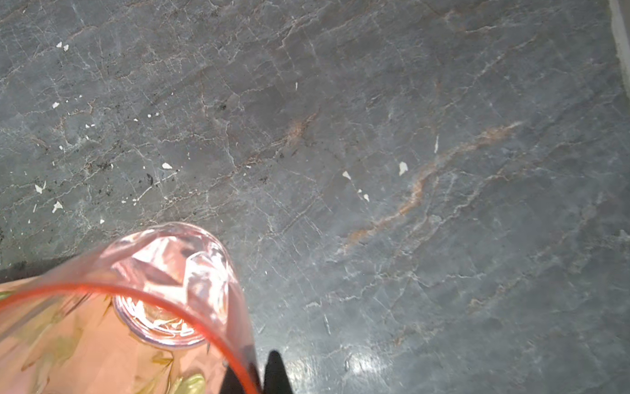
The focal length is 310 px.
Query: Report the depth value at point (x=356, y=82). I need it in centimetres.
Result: It's roughly 27.7 centimetres from the lens.
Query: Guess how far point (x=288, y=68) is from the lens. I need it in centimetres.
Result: 27.1 centimetres, roughly.
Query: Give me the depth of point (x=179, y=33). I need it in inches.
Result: It's about 10.3 inches away.
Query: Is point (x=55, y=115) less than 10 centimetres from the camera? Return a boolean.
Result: false
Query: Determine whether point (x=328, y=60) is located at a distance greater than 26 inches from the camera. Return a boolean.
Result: false
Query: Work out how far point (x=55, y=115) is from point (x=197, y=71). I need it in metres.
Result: 0.141 metres
